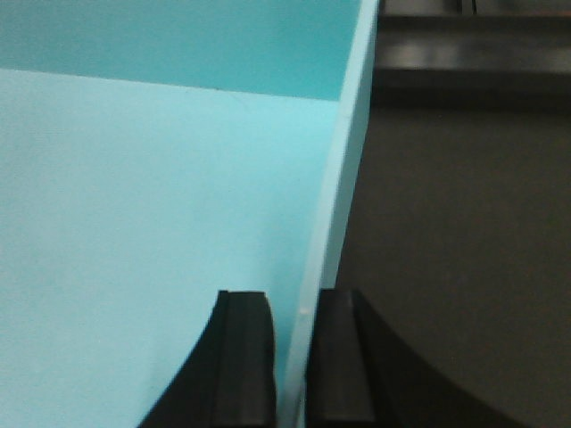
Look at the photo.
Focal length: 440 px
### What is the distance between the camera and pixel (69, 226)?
21.8 centimetres.

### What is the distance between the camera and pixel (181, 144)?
22.7 centimetres.

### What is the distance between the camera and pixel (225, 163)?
22.1 centimetres.

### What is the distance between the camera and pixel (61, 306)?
20.4 centimetres.

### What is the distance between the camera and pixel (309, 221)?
20.6 centimetres.

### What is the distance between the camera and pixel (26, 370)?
19.4 centimetres.

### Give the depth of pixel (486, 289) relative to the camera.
50.8 centimetres.

